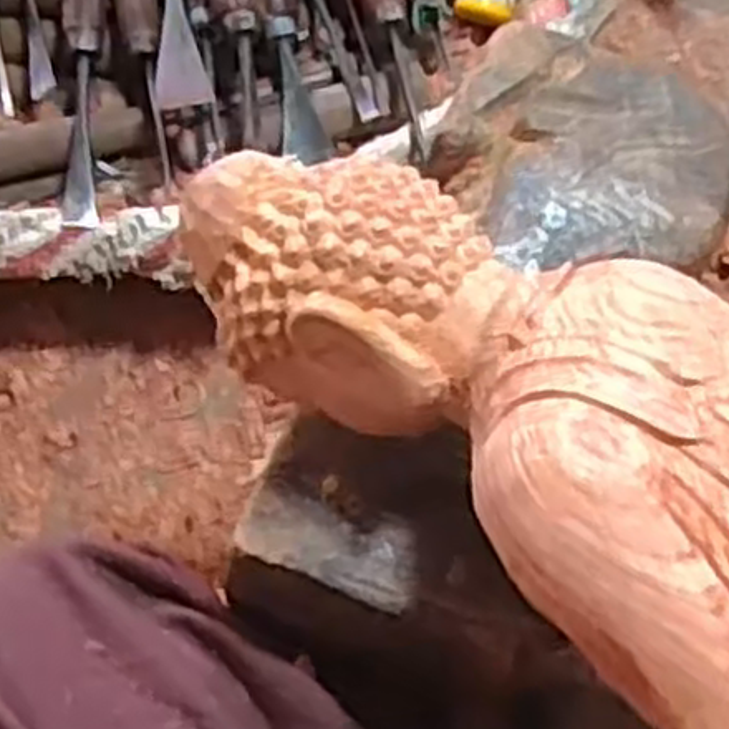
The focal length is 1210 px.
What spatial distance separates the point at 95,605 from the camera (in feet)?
1.226

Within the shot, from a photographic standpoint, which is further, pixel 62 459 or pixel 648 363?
pixel 62 459

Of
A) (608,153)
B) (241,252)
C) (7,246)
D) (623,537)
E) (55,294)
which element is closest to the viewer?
(623,537)

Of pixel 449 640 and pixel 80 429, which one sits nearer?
pixel 449 640

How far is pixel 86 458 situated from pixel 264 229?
0.229 m

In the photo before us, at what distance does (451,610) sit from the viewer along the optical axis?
1.117 ft

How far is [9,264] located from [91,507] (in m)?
0.108

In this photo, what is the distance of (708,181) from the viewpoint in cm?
38.8

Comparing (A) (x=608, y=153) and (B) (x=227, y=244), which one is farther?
(A) (x=608, y=153)

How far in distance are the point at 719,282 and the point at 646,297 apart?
26.9 centimetres

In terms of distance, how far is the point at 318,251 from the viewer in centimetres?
30.2

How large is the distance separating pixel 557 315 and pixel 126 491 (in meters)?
0.266

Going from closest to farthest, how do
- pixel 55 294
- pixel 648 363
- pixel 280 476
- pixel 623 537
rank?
1. pixel 623 537
2. pixel 648 363
3. pixel 280 476
4. pixel 55 294

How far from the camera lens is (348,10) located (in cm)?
53.0

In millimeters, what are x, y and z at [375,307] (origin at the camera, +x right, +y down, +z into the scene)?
(3, -14, 305)

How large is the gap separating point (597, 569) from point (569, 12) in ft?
1.074

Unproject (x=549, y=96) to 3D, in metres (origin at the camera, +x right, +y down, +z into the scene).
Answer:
(0.060, -0.087, 0.396)

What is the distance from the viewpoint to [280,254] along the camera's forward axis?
0.306 m

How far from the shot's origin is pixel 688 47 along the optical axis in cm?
60.6

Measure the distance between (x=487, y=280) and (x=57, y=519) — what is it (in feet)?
0.867

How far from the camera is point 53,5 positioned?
495mm

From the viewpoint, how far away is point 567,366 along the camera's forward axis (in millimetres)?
278

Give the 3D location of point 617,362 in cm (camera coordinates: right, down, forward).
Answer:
(5.7, -0.1, 27.8)
